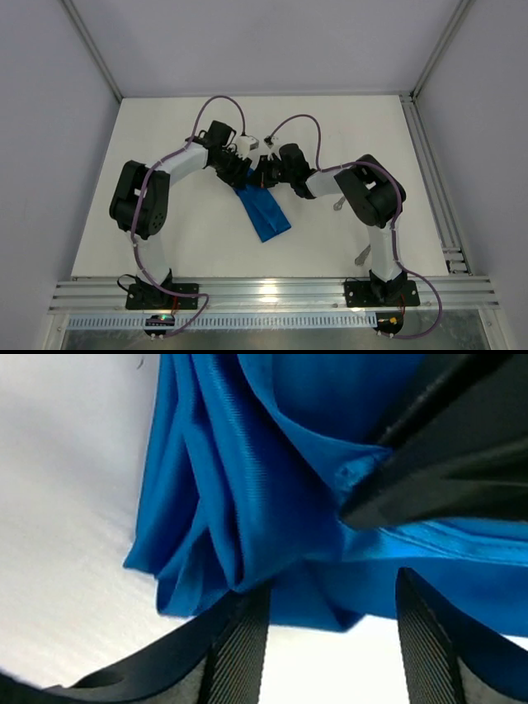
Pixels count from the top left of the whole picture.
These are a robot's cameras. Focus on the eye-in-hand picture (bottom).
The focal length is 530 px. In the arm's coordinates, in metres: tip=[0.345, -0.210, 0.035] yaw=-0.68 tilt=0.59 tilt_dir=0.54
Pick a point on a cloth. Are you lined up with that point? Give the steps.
Cloth: at (248, 434)
Spot straight below the gripper: (321, 563)
Error right in the image ≈ -0.021 m
Error up in the image ≈ 0.045 m
Image right, in the arm's axes = (cos(yaw), sin(yaw)) = (cos(-0.68), sin(-0.68)) = (0.778, -0.629)
Image up, in the arm's axes = (-sin(yaw), cos(yaw)) = (0.629, 0.778)
Move = error right × image right + error up × image up = -0.021 × (0.778, -0.629) + 0.045 × (0.629, 0.778) = (0.012, 0.048) m
Goal = tip + move = (0.345, -0.210) + (0.012, 0.048) = (0.357, -0.162) m
Distance to move = √(0.012² + 0.048²) = 0.049 m
Lined up (within 0.02 m)? 0.049 ≥ 0.02, so no
